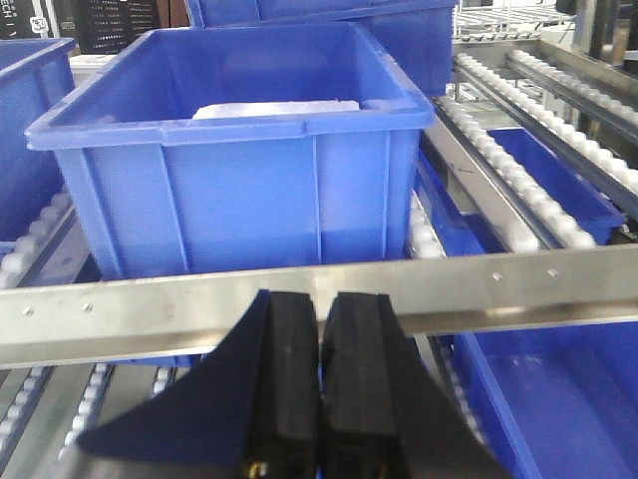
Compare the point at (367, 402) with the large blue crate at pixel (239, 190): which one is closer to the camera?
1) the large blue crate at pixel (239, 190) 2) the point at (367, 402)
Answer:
2
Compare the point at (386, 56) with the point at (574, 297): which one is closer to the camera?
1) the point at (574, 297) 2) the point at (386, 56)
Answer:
1
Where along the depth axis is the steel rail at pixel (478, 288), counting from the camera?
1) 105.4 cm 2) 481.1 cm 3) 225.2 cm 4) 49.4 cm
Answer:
4
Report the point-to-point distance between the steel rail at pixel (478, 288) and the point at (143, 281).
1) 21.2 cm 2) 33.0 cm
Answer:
2
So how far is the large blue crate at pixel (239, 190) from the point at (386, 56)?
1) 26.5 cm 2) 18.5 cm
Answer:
1
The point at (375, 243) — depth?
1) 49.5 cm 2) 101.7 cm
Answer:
1
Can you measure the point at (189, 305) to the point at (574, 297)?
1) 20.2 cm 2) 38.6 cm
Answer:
2
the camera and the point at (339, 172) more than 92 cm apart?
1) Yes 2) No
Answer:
2
